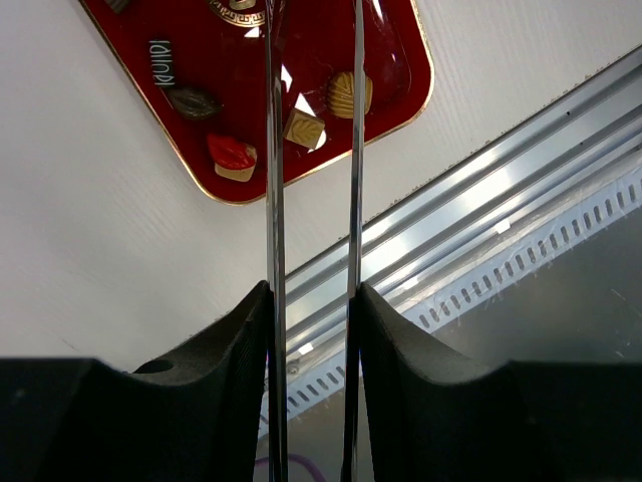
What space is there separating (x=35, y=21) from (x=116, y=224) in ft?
0.410

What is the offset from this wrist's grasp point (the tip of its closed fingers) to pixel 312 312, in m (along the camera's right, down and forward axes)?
(-0.005, 0.041, 0.184)

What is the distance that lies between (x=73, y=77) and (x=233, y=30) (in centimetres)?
9.9

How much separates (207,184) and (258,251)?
0.069 metres

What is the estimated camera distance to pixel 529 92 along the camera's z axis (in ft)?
0.930

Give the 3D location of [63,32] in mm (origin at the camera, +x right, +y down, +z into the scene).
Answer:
(-147, -120, 222)

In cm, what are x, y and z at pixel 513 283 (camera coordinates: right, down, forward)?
(17.1, 3.6, 35.1)

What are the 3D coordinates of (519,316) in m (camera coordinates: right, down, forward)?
(0.185, 0.069, 0.368)

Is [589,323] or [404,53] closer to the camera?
[404,53]

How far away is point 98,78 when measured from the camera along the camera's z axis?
23.5cm

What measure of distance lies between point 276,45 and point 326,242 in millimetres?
142

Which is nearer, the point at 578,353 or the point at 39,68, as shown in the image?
the point at 39,68

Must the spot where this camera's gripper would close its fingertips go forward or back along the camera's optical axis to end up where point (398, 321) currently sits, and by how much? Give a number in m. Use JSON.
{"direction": "back", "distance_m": 0.045}

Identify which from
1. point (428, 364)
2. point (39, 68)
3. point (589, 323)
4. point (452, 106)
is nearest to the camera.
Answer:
point (428, 364)

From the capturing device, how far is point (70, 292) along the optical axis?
0.290m

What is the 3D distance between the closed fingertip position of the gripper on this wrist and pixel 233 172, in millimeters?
138

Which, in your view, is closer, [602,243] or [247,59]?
[247,59]

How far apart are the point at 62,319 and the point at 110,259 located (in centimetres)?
6.6

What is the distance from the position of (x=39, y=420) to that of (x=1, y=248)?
1.011 feet

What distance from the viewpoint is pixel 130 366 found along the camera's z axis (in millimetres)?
326

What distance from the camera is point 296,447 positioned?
1.302ft

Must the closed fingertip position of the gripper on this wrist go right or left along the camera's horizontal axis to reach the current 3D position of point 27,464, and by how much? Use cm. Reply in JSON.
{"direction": "left", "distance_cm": 1.9}

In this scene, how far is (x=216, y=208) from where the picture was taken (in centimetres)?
28.1

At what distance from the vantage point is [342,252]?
0.314 metres

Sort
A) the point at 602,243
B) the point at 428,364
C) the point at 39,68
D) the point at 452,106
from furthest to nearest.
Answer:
the point at 602,243
the point at 452,106
the point at 39,68
the point at 428,364

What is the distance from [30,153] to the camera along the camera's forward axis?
0.806 ft

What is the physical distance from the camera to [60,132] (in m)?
0.243
